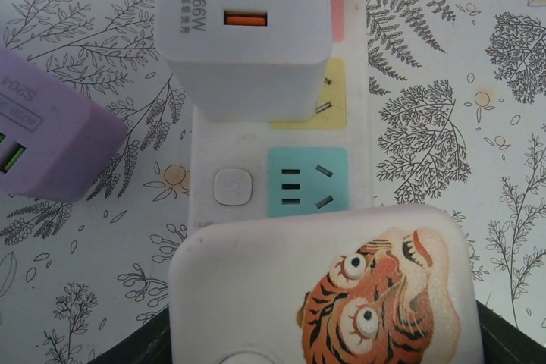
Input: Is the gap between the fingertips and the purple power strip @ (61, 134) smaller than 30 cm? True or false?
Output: True.
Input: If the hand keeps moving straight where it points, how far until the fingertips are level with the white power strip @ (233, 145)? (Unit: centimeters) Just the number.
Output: 5.9
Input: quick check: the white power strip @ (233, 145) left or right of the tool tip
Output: left
